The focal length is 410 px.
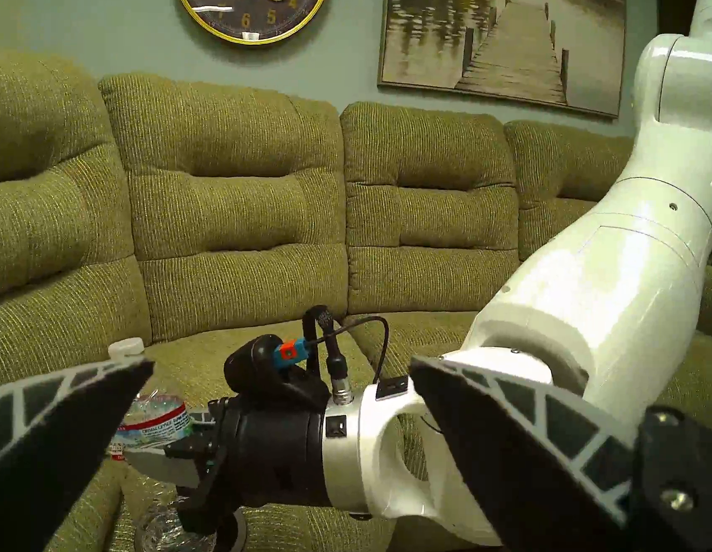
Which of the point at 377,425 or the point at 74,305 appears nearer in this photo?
the point at 377,425

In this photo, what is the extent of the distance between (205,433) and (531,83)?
76.89 inches

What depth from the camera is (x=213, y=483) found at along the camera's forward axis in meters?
0.228

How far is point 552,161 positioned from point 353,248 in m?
0.754

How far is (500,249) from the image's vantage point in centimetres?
140.7

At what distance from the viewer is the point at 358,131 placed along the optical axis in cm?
126.8

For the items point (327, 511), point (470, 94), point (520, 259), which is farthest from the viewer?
point (470, 94)

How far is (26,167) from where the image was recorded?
2.077 ft

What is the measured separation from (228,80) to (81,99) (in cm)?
83.1

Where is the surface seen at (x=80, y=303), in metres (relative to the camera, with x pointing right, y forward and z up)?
(-0.508, 0.674, -0.058)

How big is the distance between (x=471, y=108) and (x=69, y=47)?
1.652m

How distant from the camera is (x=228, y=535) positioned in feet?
1.222

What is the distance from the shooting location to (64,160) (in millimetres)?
699

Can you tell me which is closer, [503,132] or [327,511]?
[327,511]

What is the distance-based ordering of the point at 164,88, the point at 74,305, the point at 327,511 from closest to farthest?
1. the point at 327,511
2. the point at 74,305
3. the point at 164,88

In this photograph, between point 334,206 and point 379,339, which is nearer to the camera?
point 379,339

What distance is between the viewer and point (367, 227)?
1282 mm

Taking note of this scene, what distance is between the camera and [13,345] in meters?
0.531

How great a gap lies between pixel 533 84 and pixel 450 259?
0.985 m

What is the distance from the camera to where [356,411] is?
24.7cm

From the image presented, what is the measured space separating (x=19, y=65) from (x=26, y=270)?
391mm

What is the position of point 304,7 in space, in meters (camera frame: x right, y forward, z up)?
(-0.168, 1.404, 1.004)

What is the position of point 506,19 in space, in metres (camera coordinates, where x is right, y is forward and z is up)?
(0.655, 1.622, 1.057)
